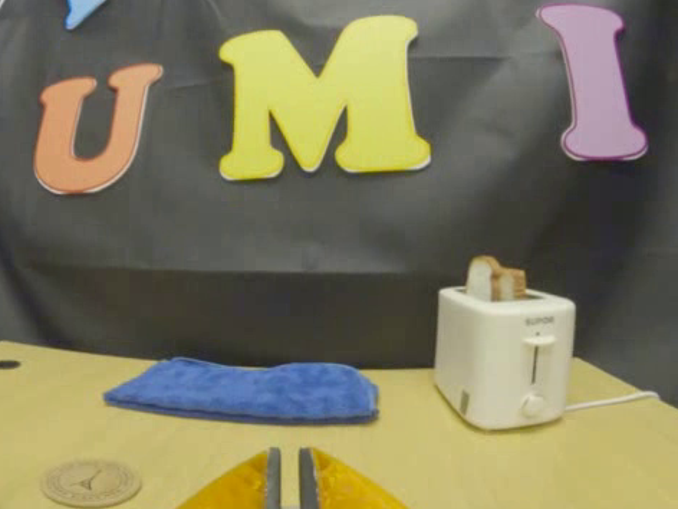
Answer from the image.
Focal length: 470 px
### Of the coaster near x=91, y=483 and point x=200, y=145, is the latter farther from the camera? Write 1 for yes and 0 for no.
1

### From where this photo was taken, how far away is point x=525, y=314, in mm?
475 millimeters.

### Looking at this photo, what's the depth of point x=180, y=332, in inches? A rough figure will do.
32 inches.

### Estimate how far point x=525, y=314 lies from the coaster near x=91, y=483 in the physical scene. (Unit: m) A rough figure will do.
0.49 meters.

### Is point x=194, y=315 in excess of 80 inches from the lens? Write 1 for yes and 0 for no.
0

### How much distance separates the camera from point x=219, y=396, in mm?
573 millimeters.

